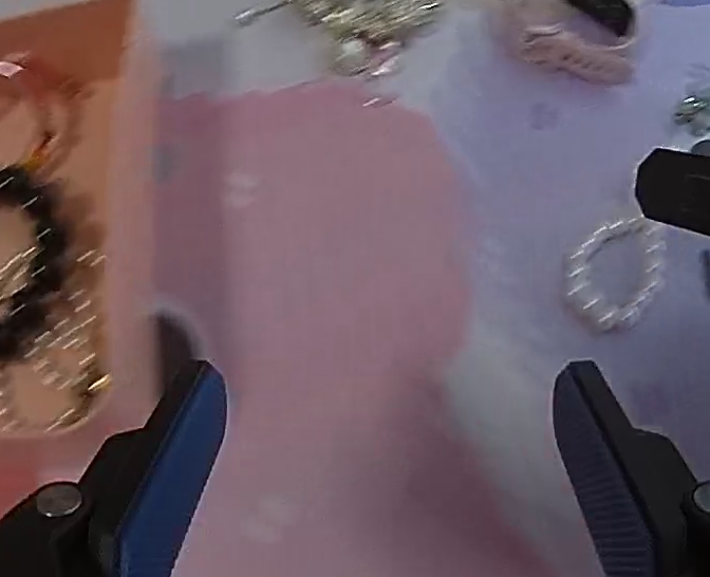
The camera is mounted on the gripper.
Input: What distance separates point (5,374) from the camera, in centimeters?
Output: Roughly 21.3 centimeters.
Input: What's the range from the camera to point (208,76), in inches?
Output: Looks like 10.9 inches.
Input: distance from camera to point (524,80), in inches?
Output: About 10.7 inches from the camera.
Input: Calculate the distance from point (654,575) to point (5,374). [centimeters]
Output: Estimated: 21.8 centimeters.
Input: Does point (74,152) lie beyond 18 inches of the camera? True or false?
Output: false
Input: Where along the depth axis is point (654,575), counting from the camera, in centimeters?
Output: Around 6.9 centimeters.
